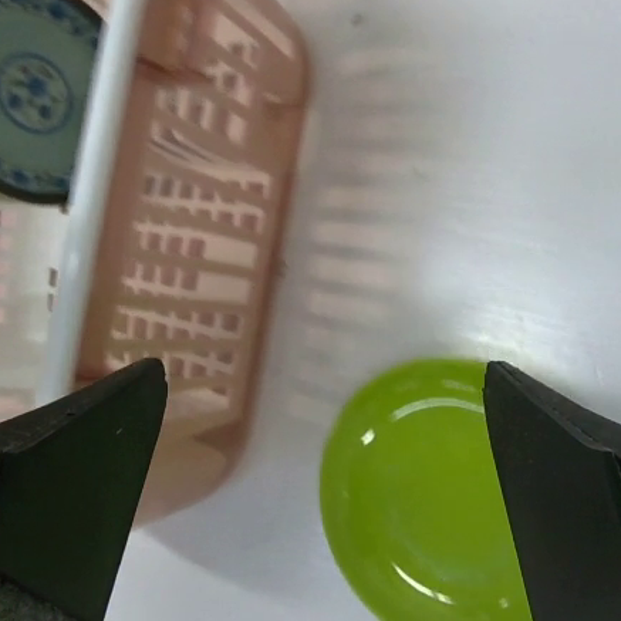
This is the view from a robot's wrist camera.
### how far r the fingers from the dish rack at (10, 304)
44.7 cm

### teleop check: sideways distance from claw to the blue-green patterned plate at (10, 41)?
left: 21.7 cm

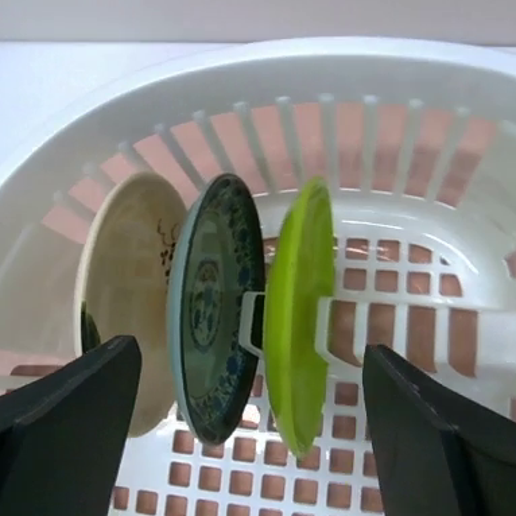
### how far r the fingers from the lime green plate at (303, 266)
10.1 cm

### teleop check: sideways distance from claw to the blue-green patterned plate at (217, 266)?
left: 2.4 cm

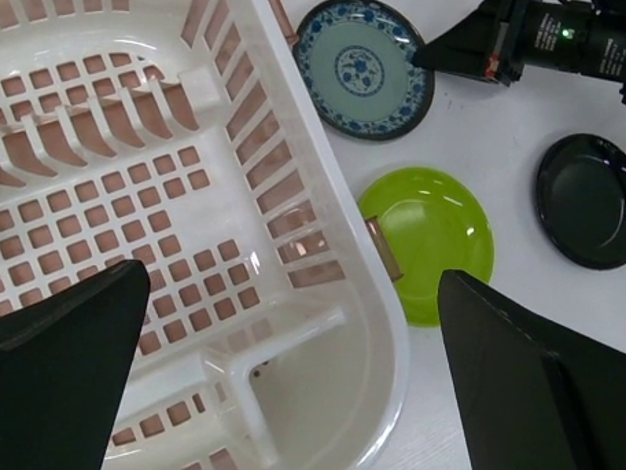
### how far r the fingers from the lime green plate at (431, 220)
39.4 cm

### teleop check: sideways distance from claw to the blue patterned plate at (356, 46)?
right: 4.7 cm

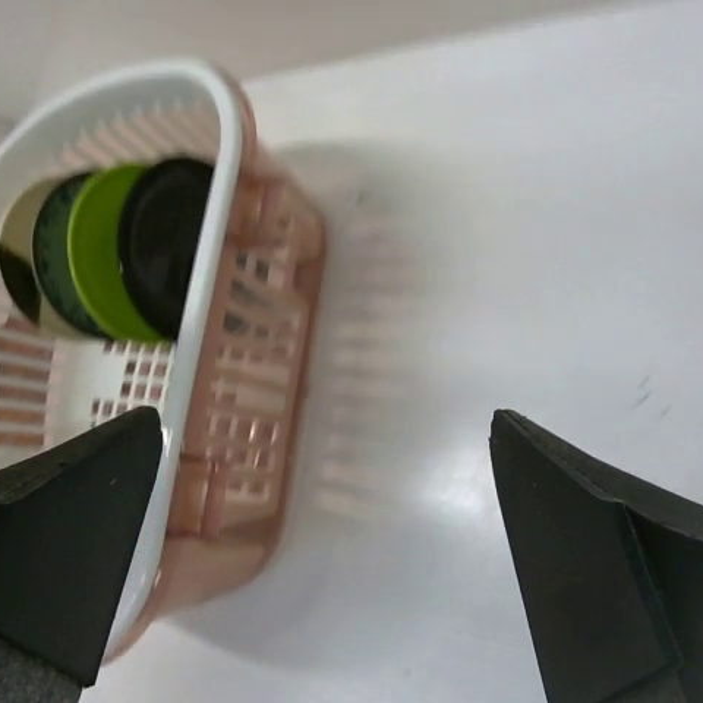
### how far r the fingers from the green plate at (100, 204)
35.5 cm

